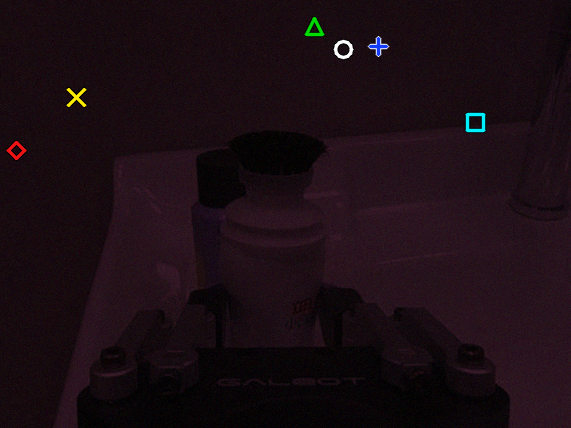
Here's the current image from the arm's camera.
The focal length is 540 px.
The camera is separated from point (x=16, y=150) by 469mm.
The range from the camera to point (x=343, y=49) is 494mm.
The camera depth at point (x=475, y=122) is 552mm.
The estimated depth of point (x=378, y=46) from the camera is 500mm.
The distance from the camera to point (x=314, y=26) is 480mm.
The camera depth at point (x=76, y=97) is 461mm.
